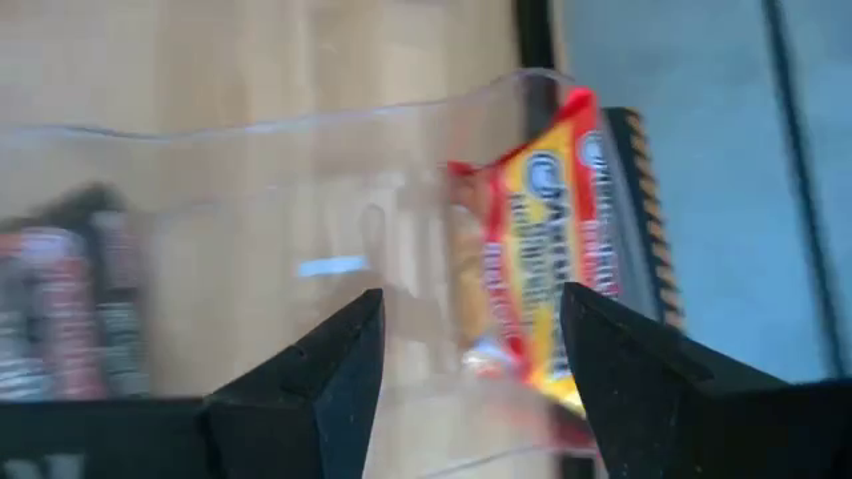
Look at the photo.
From the jaws, how far left or right is the red packet at [546, 253]?
=> Should be 4.3 centimeters to the right.
Tool tip moves 3.7 centimeters along its heading. Still short of the red packet at [546, 253] afterwards? Yes or no?
=> Yes.
